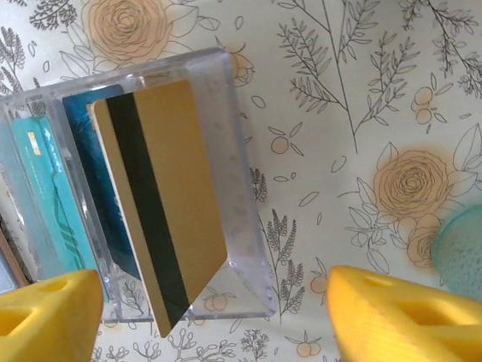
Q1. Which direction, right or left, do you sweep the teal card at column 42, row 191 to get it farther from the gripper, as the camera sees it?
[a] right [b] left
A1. b

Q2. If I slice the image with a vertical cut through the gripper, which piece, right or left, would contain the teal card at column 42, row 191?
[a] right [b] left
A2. b

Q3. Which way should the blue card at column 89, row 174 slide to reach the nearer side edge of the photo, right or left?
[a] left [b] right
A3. a

